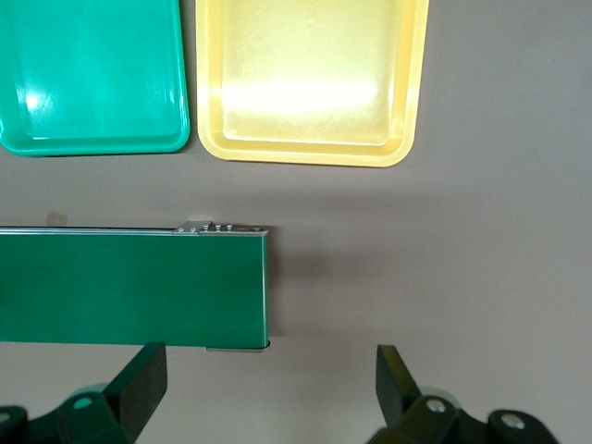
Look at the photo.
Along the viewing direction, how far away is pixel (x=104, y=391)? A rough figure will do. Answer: 12 cm
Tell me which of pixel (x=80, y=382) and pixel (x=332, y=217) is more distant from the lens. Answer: Pixel (x=80, y=382)
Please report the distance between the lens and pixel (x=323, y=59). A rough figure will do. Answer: 44 cm
